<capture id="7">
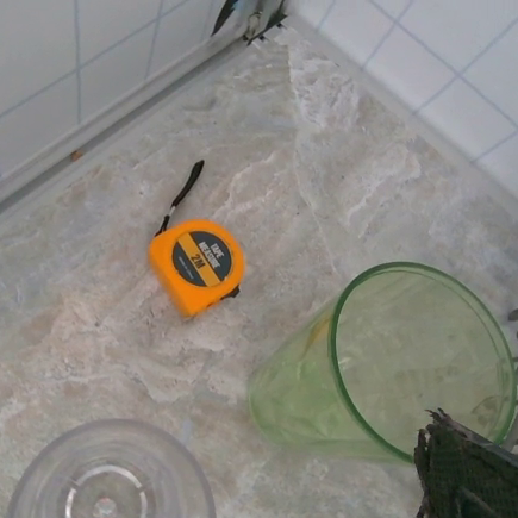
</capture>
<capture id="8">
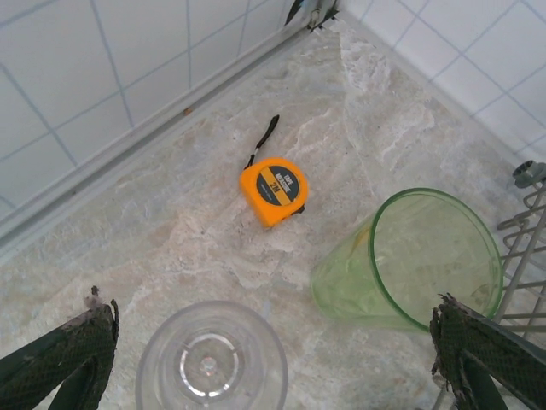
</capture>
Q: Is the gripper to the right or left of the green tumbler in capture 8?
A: left
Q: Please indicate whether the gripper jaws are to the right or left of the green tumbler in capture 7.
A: left
